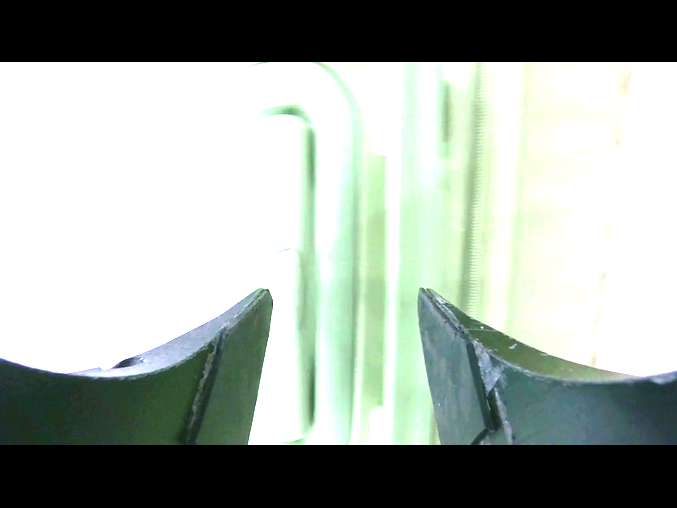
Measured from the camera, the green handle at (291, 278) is 16.0 cm away.
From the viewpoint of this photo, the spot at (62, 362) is 58.4 cm away.
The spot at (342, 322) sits 16.7 cm from the camera.
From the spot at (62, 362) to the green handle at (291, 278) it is 64.8 cm.
